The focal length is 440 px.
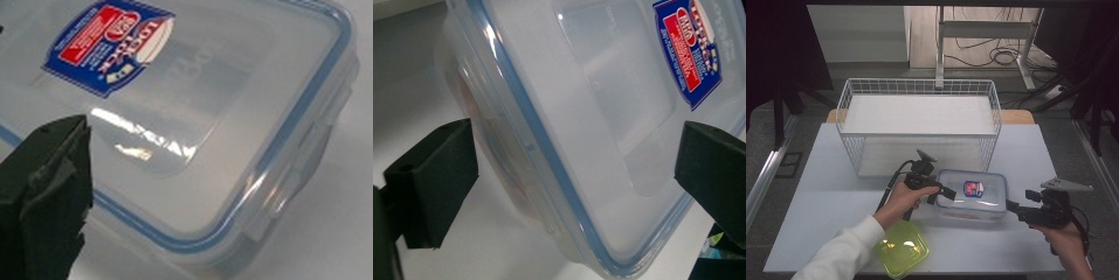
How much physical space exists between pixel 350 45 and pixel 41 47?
138mm

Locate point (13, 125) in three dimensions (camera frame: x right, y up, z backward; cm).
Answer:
(-7.3, 0.6, -18.8)

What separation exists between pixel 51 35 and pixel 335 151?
5.96 inches

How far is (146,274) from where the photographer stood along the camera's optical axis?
212 millimetres

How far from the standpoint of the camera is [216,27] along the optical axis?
18.7cm

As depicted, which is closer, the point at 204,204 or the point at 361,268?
the point at 204,204

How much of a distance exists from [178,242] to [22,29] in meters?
0.139

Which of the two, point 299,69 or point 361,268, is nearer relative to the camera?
point 299,69

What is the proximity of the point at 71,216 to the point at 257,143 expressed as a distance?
0.280ft

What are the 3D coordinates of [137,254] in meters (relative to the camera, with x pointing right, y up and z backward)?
(-0.023, -0.056, -0.218)

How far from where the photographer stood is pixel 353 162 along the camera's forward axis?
215mm

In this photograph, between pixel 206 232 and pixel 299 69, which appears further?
pixel 299 69

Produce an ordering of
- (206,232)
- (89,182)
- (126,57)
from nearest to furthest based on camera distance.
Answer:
(89,182), (206,232), (126,57)

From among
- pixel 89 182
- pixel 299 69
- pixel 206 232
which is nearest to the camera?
pixel 89 182

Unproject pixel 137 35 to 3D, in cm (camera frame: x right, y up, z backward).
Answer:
(-2.1, 4.7, -19.4)

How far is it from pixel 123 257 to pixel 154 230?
79 mm

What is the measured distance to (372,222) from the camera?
0.651 feet

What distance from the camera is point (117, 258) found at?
220 mm

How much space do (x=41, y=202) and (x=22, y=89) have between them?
0.447 feet

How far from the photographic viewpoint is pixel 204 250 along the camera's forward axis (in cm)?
14.4

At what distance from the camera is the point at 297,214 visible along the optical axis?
0.209m

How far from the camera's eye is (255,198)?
0.147 m

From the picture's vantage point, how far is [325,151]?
22.1 cm
